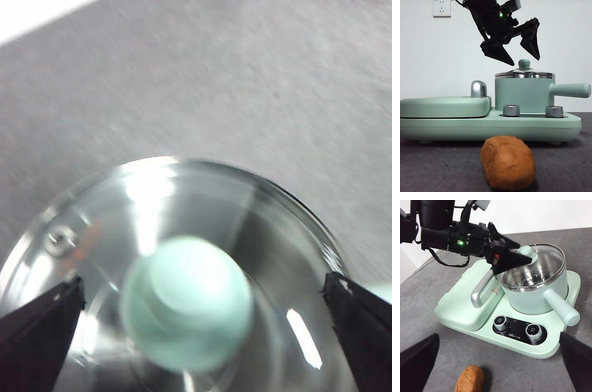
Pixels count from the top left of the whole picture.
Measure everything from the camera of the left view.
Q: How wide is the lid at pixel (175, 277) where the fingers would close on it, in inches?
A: The lid at pixel (175, 277) is roughly 1.8 in across.
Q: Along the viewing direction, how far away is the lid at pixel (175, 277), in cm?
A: From where the picture was taken, the lid at pixel (175, 277) is about 12.2 cm away.
